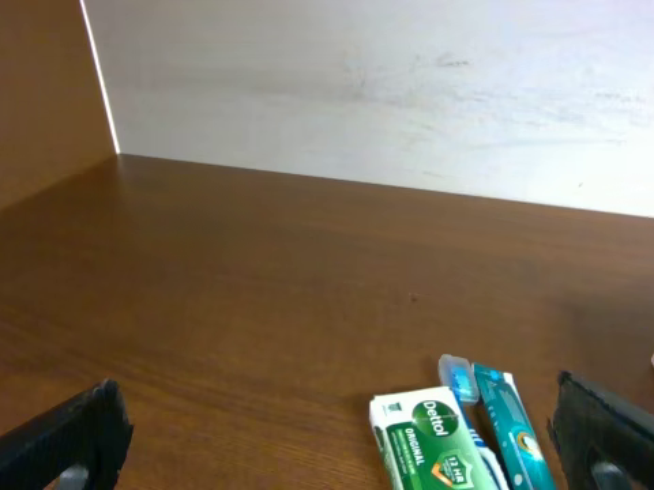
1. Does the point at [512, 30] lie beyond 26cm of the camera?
yes
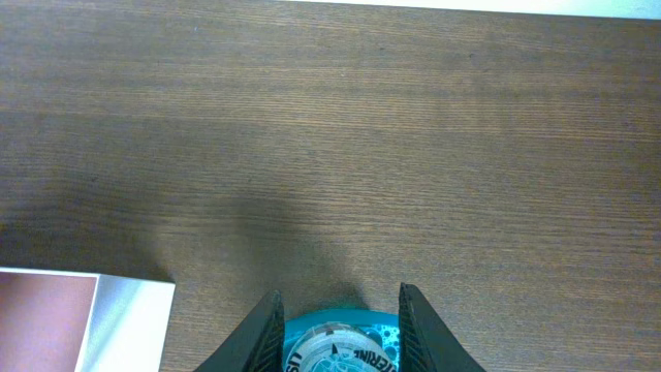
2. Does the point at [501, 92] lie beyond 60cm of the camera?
no
